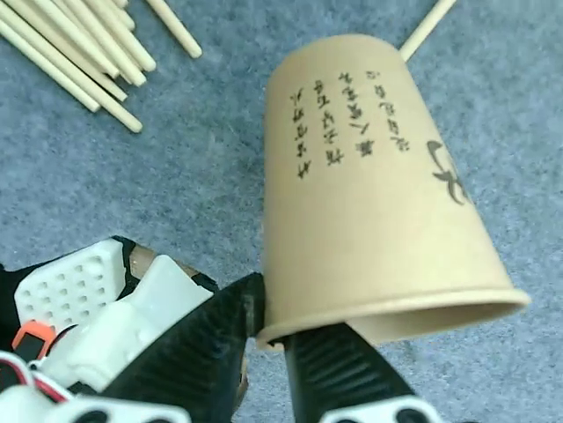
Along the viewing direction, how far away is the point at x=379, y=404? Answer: Approximately 3.0 inches
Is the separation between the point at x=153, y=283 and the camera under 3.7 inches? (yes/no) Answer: No
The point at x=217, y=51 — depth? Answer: Approximately 6.9 inches
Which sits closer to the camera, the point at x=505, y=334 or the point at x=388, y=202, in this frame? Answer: The point at x=388, y=202
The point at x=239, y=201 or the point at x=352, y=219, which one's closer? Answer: The point at x=352, y=219
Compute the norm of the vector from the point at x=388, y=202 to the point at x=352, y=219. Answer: Approximately 0.4 inches
